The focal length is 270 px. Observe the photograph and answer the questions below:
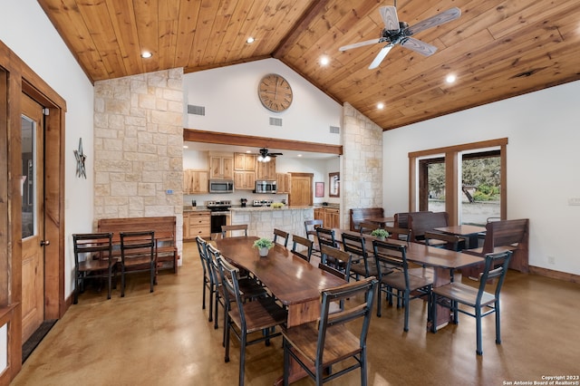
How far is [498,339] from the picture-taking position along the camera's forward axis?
2.48 meters

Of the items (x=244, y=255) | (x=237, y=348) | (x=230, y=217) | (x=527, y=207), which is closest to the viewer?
(x=237, y=348)

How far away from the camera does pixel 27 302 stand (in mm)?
2568

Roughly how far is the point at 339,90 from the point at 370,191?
277cm

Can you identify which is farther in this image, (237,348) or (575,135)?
(575,135)

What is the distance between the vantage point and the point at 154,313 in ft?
10.1

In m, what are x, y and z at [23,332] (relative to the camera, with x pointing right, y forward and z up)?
(-2.46, 2.48, -1.29)

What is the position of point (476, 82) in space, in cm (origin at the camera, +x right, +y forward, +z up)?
(330, 476, 197)

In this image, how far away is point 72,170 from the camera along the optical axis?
3.38 metres

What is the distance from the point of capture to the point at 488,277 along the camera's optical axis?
233cm

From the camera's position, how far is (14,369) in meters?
2.02

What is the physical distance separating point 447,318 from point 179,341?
2735 mm

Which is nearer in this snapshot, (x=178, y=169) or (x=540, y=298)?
(x=540, y=298)

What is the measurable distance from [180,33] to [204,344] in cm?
382

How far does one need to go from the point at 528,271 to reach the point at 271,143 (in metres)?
5.41

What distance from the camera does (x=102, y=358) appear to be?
2.29 metres

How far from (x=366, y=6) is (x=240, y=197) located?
18.6 feet

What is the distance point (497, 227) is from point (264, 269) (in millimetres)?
3890

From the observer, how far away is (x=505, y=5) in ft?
11.0

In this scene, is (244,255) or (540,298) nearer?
(244,255)

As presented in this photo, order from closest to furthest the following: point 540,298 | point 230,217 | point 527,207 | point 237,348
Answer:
point 237,348 < point 540,298 < point 527,207 < point 230,217

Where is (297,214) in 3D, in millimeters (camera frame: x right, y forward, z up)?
(192, 6691, -530)

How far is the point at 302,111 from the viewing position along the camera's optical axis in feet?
21.4
